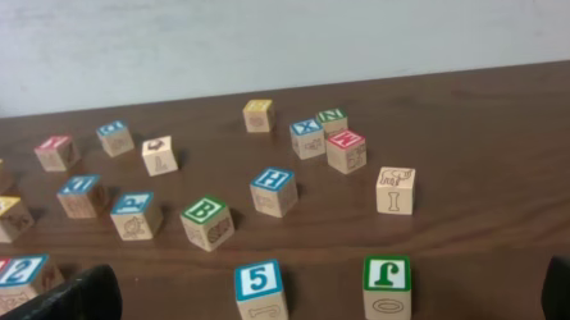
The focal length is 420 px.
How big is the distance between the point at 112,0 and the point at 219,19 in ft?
0.474

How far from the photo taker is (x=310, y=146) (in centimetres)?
44.6

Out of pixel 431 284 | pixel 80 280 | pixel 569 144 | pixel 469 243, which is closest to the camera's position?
pixel 80 280

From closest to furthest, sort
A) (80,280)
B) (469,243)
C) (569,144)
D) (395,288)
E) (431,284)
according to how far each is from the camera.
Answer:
(80,280)
(395,288)
(431,284)
(469,243)
(569,144)

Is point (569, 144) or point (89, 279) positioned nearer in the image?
point (89, 279)

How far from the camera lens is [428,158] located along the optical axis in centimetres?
41.8

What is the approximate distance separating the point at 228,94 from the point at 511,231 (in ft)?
1.466

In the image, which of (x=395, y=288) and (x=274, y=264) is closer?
(x=395, y=288)

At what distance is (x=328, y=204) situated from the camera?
1.249 ft

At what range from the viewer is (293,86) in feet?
2.068

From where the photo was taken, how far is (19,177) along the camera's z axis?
0.515 meters

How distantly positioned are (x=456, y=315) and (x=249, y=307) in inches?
5.33

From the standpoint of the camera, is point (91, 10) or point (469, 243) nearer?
point (469, 243)

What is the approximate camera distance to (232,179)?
44.1 cm

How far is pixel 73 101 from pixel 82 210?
31.2 centimetres

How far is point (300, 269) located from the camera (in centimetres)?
32.1

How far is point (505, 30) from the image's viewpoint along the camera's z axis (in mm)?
568

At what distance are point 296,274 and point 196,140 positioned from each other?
264 millimetres

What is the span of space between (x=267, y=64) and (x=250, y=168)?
0.220 meters

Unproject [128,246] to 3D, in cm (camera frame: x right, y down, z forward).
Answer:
(-13.5, 7.5, 37.9)

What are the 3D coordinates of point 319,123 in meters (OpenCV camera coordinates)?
(0.039, -0.040, 0.452)

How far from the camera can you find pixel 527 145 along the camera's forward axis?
41.2cm

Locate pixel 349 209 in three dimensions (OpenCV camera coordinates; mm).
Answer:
(58, 44, 371)
